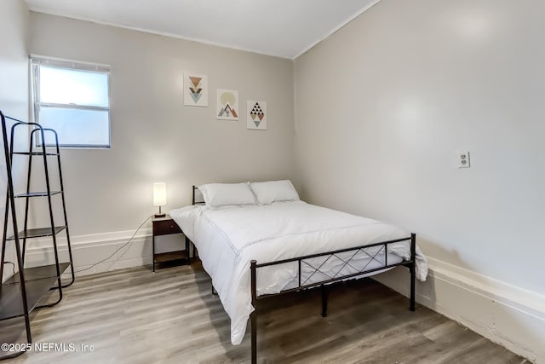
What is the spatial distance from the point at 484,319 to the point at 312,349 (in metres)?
1.19

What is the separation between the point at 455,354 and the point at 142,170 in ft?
10.7

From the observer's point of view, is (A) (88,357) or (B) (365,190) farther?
(B) (365,190)

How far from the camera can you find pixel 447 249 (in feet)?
6.85

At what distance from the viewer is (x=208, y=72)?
3436mm

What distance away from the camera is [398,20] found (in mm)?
2381

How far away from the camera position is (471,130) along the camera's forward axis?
189 centimetres

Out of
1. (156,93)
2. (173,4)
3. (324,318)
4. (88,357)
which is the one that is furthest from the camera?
(156,93)

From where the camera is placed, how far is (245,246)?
1679mm

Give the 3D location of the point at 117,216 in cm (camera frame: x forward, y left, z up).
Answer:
(305, 176, -40)

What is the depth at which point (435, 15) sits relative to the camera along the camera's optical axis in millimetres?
2096

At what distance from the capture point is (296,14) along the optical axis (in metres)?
2.79

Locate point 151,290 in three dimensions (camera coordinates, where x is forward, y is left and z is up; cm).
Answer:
(250, 113, -101)

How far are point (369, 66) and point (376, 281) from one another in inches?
84.2

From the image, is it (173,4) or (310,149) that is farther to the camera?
(310,149)

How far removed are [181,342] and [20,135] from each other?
2446mm

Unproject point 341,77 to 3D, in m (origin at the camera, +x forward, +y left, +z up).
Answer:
(3.06, -0.79, 1.19)

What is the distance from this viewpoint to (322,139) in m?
3.45

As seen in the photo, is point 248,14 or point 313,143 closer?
point 248,14

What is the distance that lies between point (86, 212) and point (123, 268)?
0.73 metres

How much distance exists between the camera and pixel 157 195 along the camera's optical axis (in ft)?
9.98

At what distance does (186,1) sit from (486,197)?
2986 mm

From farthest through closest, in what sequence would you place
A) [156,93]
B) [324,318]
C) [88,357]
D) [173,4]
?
[156,93] → [173,4] → [324,318] → [88,357]
